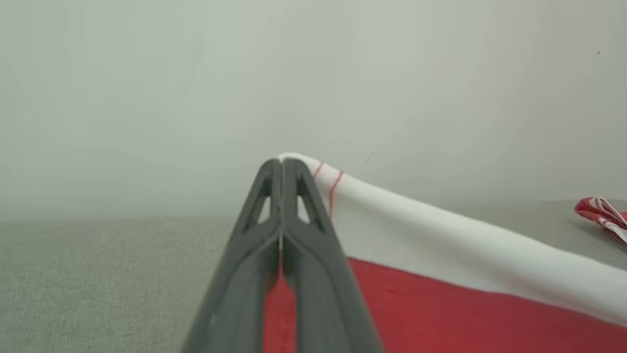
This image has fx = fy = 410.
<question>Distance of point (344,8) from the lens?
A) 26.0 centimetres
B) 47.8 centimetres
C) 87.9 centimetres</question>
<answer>B</answer>
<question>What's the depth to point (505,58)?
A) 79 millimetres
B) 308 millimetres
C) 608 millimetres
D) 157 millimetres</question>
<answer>C</answer>
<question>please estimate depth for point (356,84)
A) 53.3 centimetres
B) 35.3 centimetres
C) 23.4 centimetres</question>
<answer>A</answer>
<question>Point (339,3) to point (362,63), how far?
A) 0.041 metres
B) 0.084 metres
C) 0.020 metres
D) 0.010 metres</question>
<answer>B</answer>
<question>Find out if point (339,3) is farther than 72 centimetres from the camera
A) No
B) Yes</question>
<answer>A</answer>
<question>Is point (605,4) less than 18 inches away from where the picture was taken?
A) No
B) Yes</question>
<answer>A</answer>
